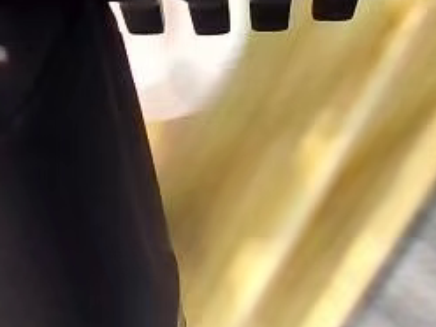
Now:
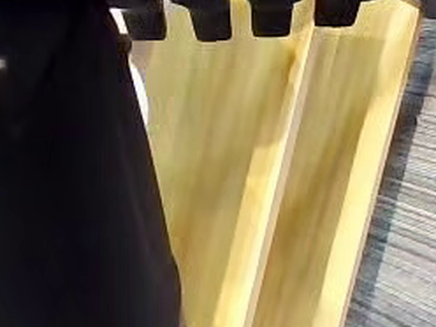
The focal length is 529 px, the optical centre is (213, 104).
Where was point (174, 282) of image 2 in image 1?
on the gripper
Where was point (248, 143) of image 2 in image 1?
[313, 106]
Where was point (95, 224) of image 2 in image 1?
on the gripper
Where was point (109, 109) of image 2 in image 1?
on the gripper
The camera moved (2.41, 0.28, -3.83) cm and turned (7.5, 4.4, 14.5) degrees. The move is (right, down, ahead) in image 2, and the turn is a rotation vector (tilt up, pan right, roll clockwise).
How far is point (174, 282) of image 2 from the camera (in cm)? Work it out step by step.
In image 1: it moves with the camera, so can't triangulate
Depth by eye ≈ 7.6 cm
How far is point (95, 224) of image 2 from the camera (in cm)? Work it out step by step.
In image 1: it moves with the camera, so can't triangulate
Depth by eye ≈ 5.4 cm
